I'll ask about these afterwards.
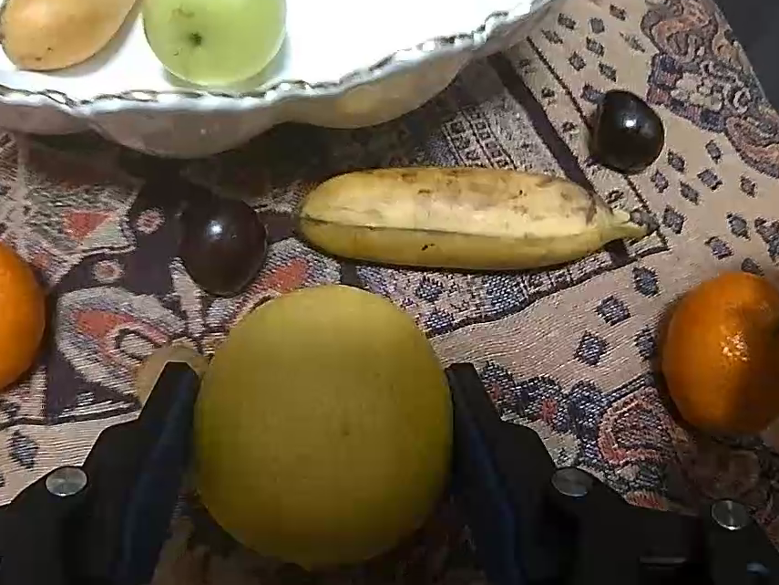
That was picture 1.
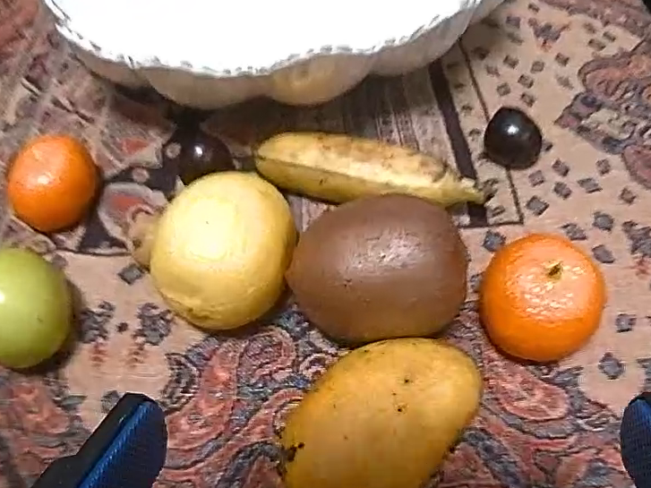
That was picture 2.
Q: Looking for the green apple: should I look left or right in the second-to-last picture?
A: Left.
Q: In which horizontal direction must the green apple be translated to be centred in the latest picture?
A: Right.
